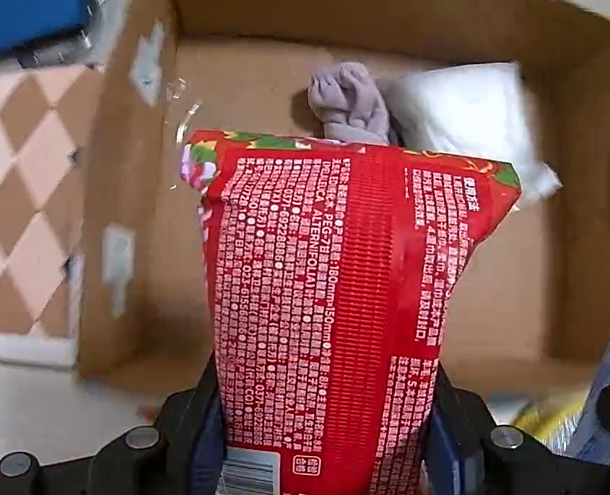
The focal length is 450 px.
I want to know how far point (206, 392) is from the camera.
3.6 inches
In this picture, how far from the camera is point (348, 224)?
3.4 inches
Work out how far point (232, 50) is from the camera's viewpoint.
12.2 inches
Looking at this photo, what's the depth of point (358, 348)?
3.5 inches
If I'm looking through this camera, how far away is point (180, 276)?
11.8 inches
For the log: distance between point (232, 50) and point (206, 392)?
11.2 inches
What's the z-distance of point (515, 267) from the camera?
12.7 inches
